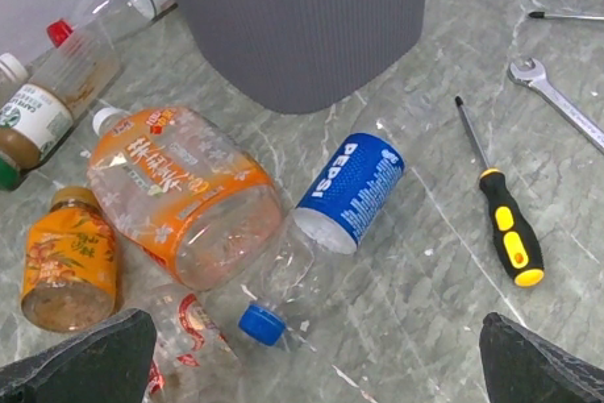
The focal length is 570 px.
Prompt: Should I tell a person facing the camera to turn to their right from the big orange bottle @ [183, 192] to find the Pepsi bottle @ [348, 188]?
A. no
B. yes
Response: A.

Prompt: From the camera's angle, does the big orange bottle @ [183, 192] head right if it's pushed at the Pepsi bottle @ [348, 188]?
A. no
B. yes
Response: B.

